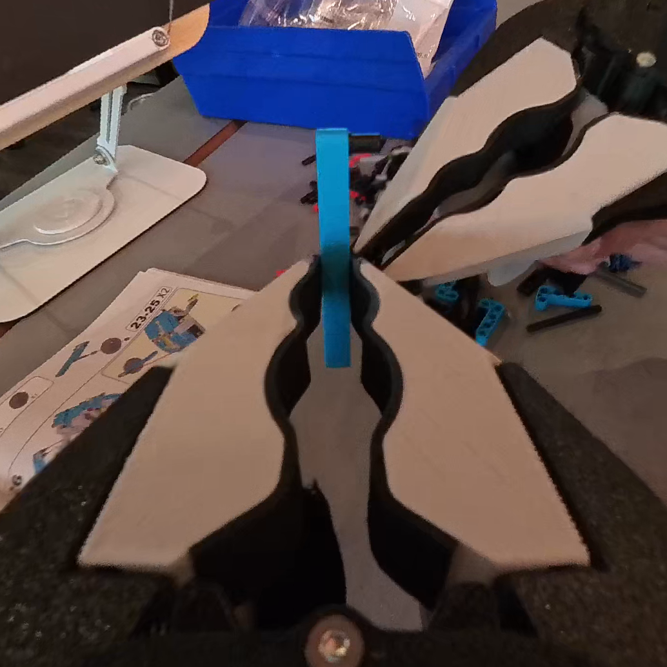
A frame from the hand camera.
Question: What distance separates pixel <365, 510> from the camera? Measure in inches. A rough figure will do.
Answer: It's roughly 10 inches from the lens.

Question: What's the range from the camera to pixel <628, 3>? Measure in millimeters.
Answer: 169 millimeters or so.

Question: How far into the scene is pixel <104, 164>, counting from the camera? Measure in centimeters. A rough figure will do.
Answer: Pixel <104, 164> sits about 52 centimeters away.

